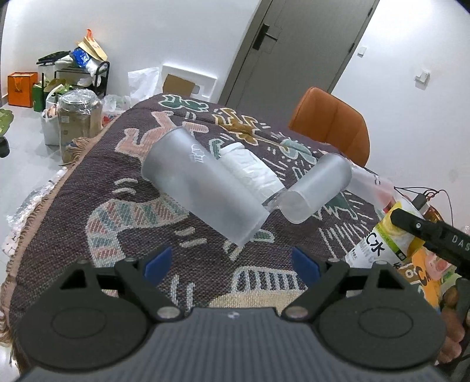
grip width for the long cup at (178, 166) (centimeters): 7
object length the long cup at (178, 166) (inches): 6
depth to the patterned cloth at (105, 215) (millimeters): 214
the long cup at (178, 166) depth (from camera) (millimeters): 235
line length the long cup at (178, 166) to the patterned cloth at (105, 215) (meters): 0.10
